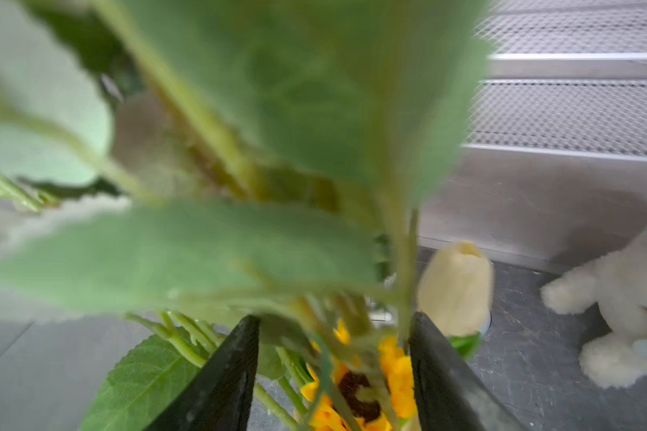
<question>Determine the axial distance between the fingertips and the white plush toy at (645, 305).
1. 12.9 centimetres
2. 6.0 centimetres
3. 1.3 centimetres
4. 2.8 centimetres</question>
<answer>1</answer>
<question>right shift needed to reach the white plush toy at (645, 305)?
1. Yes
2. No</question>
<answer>1</answer>
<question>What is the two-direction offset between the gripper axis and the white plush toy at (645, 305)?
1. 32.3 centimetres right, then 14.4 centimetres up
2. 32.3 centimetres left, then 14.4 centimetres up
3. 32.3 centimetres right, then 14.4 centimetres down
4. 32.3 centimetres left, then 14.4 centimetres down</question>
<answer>3</answer>
